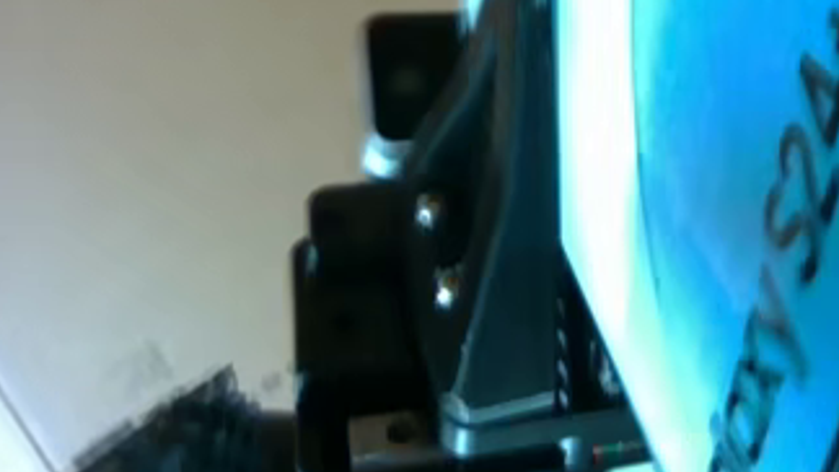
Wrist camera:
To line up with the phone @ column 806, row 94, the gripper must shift right.
